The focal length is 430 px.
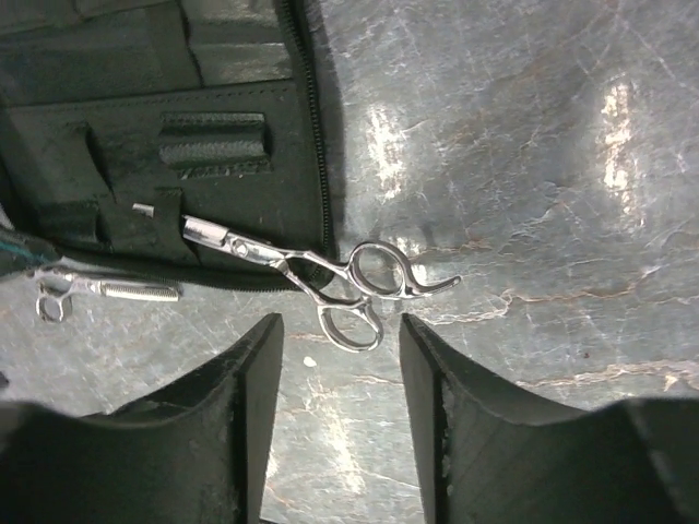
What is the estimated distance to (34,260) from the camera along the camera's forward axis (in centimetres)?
24.7

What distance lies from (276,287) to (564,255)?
4.72 inches

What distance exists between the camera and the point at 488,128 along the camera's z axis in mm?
146

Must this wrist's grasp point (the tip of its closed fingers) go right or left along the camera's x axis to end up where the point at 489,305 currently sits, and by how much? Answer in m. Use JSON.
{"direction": "right", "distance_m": 0.060}

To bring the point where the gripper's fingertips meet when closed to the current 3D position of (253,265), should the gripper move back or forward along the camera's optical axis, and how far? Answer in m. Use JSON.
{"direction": "forward", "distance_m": 0.054}

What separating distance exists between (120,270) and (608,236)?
0.777ft

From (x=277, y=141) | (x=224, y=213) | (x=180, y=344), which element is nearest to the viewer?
(x=277, y=141)

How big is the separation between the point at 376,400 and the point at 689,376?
132 mm

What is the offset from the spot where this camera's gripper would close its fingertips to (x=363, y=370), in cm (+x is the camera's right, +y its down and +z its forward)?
(1.0, 3.4, 6.7)

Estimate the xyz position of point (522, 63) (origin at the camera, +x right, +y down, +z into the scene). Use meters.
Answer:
(0.056, -0.063, 0.134)

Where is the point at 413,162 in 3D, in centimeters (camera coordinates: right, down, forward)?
(2.5, -3.8, 16.2)

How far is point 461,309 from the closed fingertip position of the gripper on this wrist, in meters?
0.058

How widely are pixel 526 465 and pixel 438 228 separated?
0.124 m

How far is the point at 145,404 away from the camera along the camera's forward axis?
0.246ft

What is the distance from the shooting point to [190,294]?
24.4 centimetres

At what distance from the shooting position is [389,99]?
0.155 m

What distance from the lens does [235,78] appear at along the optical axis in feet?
0.560

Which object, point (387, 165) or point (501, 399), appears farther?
point (387, 165)

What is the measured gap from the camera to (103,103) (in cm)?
19.9

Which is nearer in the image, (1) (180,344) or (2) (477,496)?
(2) (477,496)

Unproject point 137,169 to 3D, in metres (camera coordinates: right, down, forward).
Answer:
(-0.105, -0.046, 0.211)

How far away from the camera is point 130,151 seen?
8.18 inches

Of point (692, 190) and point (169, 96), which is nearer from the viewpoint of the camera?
point (692, 190)

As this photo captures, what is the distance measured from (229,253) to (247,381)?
0.393 ft

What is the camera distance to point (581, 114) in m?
0.134

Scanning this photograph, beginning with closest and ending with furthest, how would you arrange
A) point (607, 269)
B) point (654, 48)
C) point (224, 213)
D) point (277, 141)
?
1. point (654, 48)
2. point (607, 269)
3. point (277, 141)
4. point (224, 213)

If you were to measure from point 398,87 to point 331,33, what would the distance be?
0.103ft
